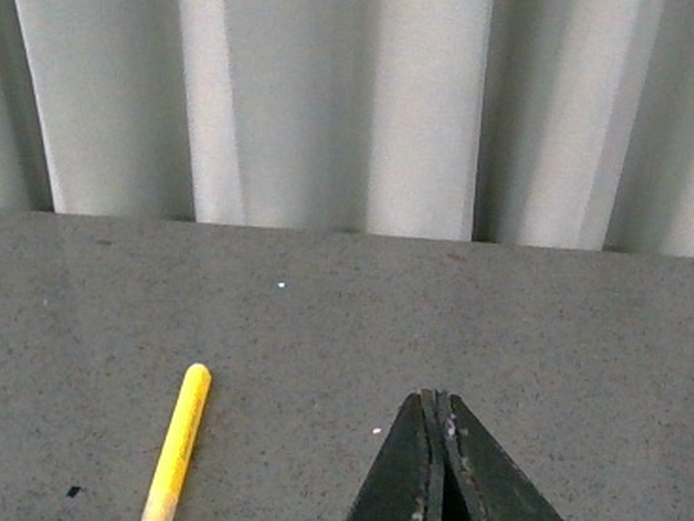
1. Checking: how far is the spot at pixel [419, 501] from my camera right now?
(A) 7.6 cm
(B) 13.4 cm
A
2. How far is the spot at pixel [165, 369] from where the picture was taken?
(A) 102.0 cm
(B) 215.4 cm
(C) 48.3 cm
C
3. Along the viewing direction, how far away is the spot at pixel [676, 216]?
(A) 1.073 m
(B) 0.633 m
B
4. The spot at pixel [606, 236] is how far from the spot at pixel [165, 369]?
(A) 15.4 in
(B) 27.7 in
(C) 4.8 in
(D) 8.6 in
A
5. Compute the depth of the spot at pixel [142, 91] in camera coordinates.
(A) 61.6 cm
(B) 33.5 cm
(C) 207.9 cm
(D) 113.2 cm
A
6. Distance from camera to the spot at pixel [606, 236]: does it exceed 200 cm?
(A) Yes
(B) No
B
